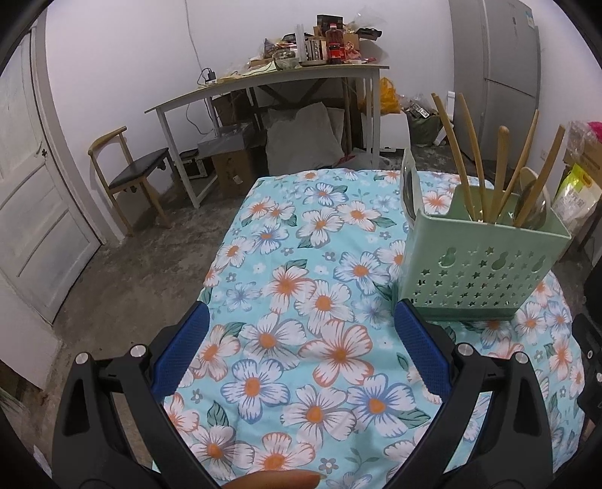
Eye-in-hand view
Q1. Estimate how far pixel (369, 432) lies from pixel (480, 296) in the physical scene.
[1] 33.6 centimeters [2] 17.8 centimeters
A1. 2

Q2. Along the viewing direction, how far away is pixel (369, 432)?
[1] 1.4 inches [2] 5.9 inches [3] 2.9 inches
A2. 2

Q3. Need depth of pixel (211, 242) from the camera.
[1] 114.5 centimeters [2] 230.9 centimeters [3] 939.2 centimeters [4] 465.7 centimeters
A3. 1

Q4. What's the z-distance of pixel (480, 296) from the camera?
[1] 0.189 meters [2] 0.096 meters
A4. 1

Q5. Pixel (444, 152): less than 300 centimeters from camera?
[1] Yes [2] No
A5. 1

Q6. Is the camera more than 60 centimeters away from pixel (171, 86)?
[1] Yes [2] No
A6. 1

